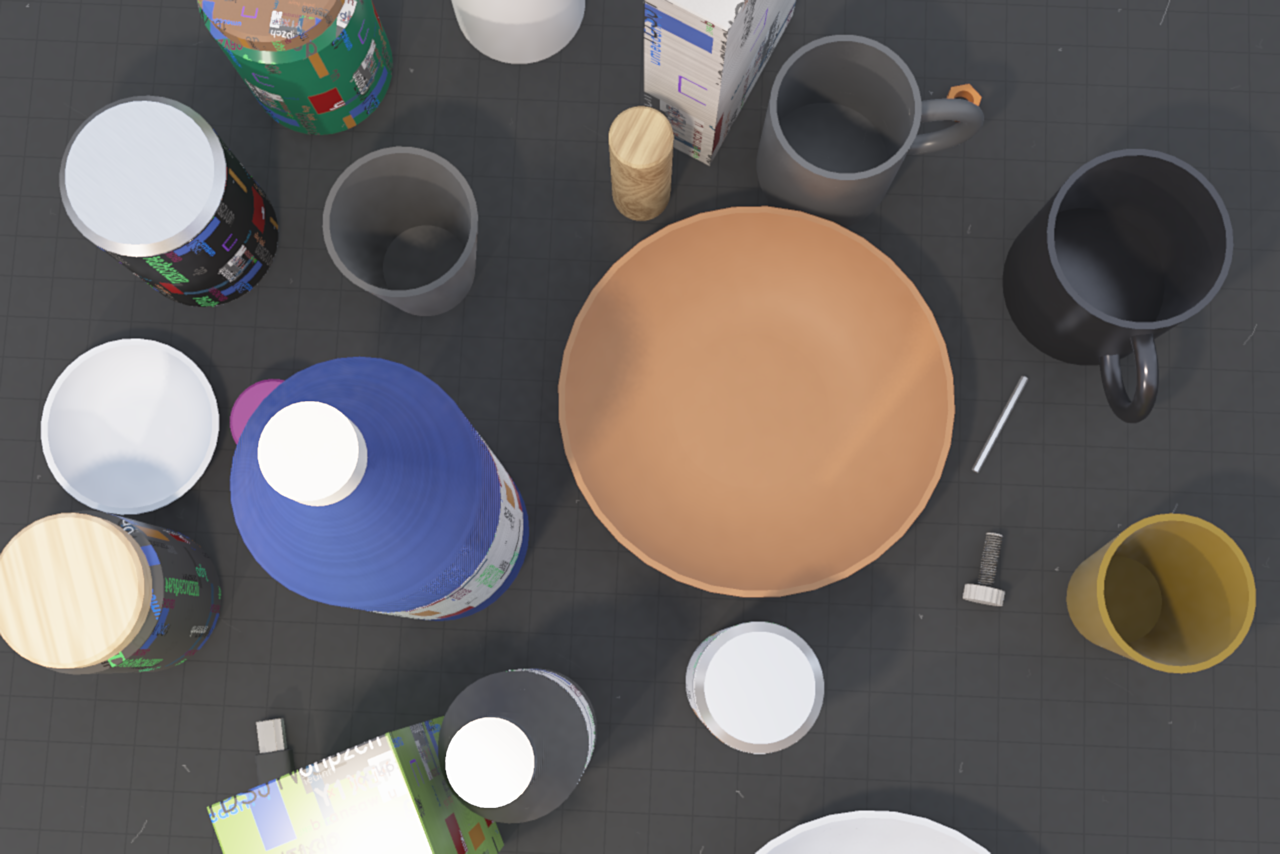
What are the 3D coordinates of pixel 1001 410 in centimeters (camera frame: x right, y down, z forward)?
(18.2, -0.8, 78.5)

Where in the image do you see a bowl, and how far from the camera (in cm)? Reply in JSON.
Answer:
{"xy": [129, 426], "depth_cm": 78.1}

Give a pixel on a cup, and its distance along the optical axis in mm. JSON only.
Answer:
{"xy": [404, 229], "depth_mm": 793}

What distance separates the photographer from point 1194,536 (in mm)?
703

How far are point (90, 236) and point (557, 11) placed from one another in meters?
0.248

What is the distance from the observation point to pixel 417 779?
1.933 ft

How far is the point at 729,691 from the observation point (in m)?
0.633

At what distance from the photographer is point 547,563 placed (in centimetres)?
77.4

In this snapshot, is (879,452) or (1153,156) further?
(879,452)

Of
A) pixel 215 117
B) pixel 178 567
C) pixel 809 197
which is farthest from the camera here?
pixel 215 117

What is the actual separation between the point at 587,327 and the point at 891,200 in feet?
0.573

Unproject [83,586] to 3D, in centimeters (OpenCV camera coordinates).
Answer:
(-23.4, 6.7, 65.5)

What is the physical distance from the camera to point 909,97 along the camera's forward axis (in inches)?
28.68

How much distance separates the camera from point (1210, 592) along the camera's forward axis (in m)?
0.718

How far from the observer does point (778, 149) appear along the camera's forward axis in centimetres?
72.6

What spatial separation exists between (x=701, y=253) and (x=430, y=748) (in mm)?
279

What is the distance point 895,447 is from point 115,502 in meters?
0.382

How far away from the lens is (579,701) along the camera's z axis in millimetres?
673

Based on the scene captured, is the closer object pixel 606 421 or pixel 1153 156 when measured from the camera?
pixel 1153 156
